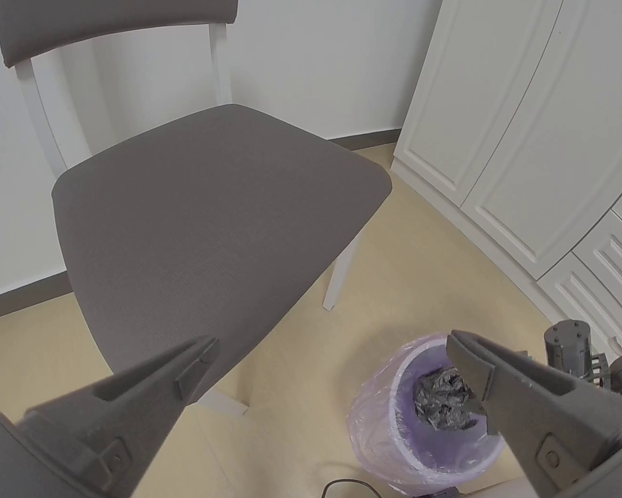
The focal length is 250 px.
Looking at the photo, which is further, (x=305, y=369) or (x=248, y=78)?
(x=248, y=78)

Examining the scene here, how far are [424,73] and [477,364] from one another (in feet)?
3.378

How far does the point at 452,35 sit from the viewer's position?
57.0 cm

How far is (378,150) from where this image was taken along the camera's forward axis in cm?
122.8

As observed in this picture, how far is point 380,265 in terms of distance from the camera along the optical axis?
77.2 centimetres

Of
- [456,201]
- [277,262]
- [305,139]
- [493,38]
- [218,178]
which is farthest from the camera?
[456,201]

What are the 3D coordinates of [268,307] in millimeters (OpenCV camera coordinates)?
(-34, 47, 198)

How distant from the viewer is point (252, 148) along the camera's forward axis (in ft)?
1.086

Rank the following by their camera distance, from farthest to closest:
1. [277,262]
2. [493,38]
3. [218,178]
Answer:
[493,38]
[218,178]
[277,262]

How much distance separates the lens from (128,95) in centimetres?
52.6

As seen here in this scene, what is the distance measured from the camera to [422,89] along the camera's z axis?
0.778 meters

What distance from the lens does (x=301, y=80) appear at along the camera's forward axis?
769mm

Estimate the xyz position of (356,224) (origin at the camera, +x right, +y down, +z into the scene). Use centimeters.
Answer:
(5.0, -2.7, 27.1)

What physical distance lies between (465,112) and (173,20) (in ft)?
2.858

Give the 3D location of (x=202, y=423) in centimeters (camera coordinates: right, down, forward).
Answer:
(-23.7, 38.2, 46.4)

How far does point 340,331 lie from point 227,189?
48.7 cm

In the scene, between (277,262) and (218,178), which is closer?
(277,262)

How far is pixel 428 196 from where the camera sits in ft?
3.247

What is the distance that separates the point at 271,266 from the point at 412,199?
942 mm

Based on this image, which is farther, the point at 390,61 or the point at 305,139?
the point at 390,61

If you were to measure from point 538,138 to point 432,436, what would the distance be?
82.5cm

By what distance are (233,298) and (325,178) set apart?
0.608ft

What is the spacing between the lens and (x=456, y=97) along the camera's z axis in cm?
68.0
